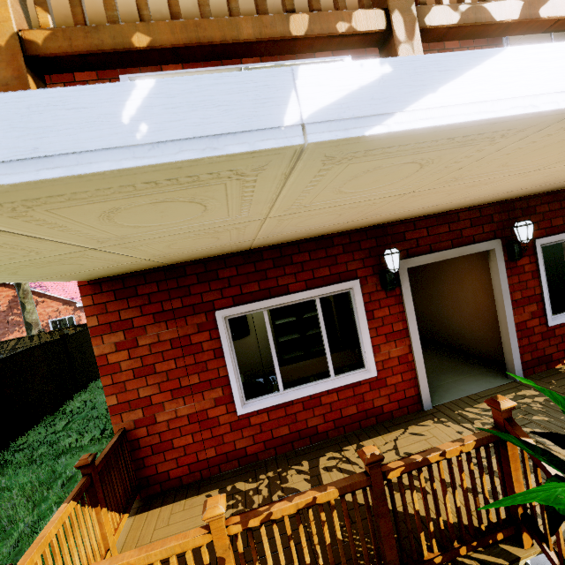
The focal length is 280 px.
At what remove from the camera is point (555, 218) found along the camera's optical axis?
4516 millimetres

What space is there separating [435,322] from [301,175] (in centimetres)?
647

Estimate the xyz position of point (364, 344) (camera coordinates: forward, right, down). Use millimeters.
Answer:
(4008, 1159, 883)

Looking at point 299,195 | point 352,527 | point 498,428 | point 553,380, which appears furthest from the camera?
point 553,380

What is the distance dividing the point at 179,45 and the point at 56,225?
75 cm

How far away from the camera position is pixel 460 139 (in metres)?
1.01

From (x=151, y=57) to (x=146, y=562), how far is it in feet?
8.43

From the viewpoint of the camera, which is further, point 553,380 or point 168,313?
point 553,380

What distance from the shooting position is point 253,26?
797 millimetres

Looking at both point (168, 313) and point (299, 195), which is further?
point (168, 313)

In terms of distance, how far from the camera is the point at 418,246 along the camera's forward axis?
4.12 meters

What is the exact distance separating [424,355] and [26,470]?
29.5ft

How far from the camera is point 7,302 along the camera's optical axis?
2350 centimetres

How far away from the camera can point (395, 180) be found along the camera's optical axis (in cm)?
145

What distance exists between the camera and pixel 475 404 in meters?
4.05

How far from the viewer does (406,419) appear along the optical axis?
4027 millimetres

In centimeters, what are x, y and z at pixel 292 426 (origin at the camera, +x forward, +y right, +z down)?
(386, 14, 197)

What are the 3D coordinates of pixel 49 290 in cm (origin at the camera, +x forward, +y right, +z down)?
(2433, -2003, 65)

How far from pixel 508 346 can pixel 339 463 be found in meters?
3.24

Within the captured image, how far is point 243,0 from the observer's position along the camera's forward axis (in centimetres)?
339

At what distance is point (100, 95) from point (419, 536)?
3.06 m

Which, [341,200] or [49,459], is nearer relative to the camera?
[341,200]

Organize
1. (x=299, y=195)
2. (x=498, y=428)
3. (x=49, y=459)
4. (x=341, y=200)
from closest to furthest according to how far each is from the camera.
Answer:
(x=299, y=195)
(x=341, y=200)
(x=498, y=428)
(x=49, y=459)
